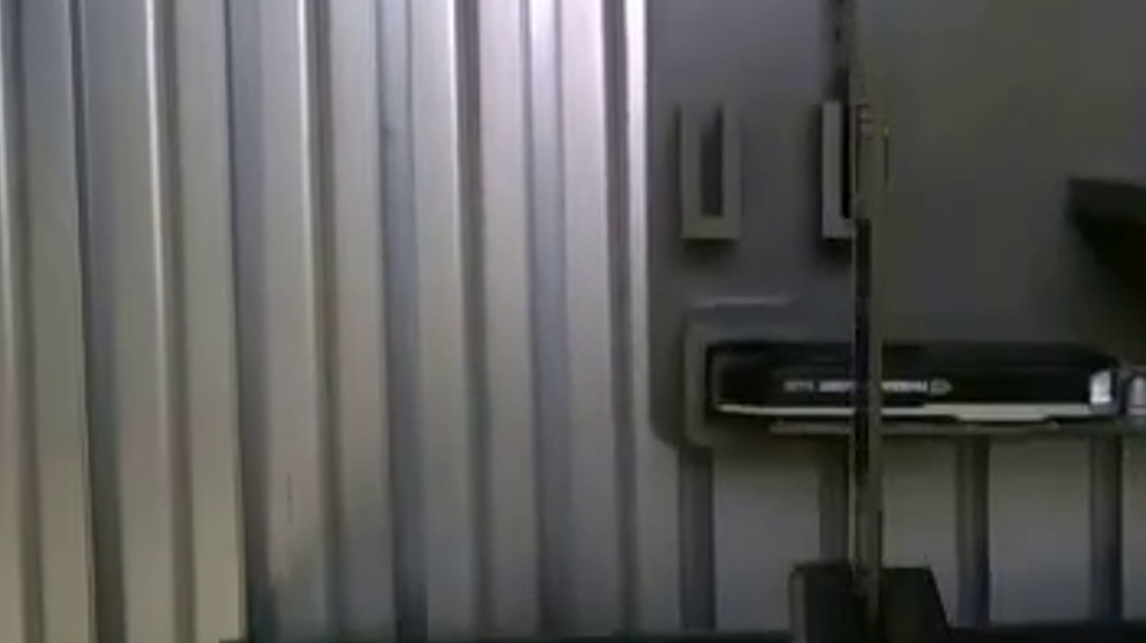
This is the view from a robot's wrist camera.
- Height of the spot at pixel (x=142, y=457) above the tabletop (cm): 0.0
